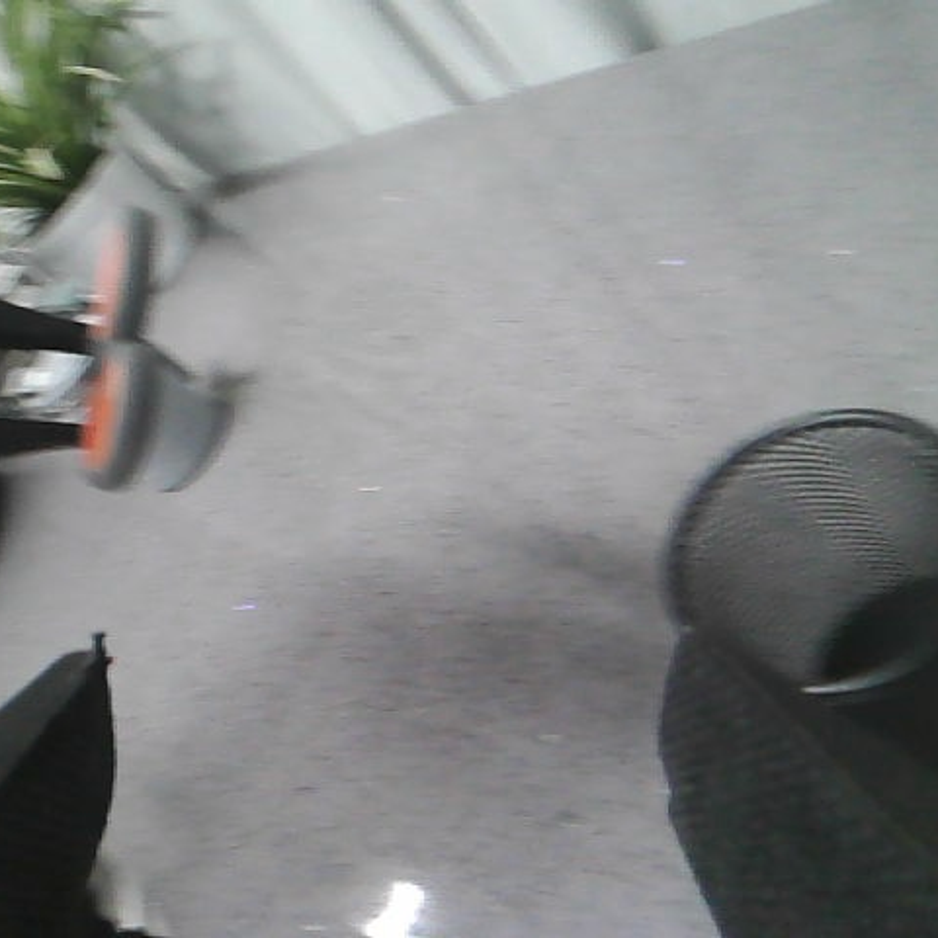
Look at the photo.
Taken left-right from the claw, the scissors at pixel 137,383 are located 7.7 cm left.
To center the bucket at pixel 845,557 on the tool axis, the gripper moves 15.7 cm right and 7.9 cm down.
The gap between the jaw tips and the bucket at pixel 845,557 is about 26.0 cm.
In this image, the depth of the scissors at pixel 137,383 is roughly 29.9 cm.
